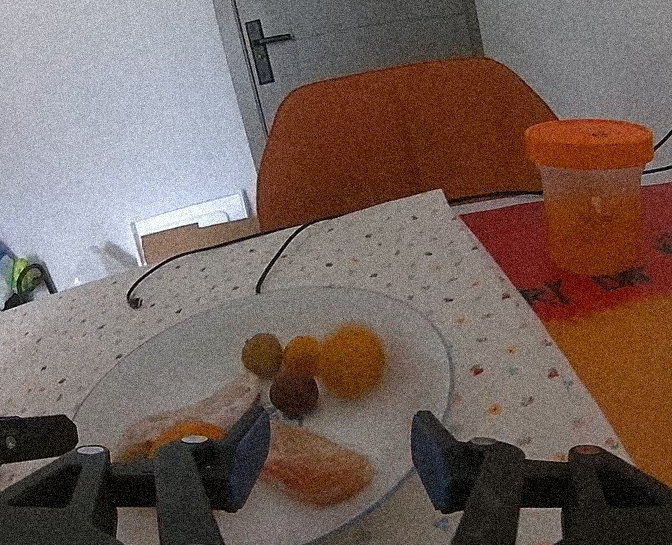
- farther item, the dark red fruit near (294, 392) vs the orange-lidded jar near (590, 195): the orange-lidded jar
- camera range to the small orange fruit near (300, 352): 10.7 inches
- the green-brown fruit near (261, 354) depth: 11.1 inches
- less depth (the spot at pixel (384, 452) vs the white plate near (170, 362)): the spot at pixel (384, 452)
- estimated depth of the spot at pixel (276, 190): 26.4 inches
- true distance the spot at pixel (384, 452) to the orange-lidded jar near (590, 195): 9.0 inches
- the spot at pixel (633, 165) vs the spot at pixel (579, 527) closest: the spot at pixel (579, 527)
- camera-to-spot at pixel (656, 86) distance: 28.4 inches
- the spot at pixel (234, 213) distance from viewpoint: 68.3 inches
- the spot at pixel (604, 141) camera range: 11.1 inches
